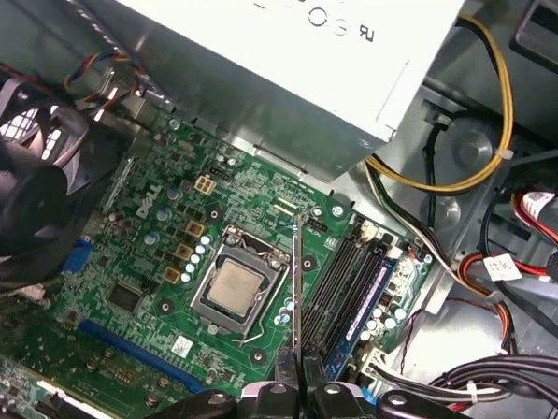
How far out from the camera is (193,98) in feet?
0.73

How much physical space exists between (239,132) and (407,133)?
126mm

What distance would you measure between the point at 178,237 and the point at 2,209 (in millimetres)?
124

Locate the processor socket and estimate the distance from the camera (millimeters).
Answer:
(235, 289), 257 millimeters

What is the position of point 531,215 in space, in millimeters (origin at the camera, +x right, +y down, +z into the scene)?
(144, 3, 210)

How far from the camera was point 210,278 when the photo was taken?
0.26 metres

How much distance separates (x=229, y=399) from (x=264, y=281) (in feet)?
0.52

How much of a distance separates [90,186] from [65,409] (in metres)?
0.12

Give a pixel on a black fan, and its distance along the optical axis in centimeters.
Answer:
[24,196], 15.6 centimeters

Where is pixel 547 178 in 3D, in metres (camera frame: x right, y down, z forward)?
(0.154, -0.018, 0.213)

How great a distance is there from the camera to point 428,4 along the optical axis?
0.411 feet

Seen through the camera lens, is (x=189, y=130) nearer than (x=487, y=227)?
No

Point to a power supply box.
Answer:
(286, 46)

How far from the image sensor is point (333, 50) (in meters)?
0.12

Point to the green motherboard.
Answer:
[156,271]

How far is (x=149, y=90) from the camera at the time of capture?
275 millimetres

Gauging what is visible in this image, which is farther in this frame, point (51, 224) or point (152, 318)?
point (152, 318)

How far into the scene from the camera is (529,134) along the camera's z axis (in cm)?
26.4

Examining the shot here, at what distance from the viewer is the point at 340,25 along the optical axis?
12.5 centimetres

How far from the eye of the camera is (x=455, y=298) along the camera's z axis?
27.6cm

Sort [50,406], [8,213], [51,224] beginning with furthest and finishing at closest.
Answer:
[50,406]
[51,224]
[8,213]
